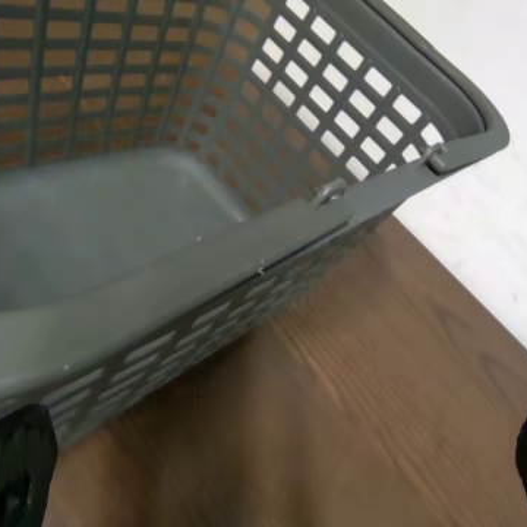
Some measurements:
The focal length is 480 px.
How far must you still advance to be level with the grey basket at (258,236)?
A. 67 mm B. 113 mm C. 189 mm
A
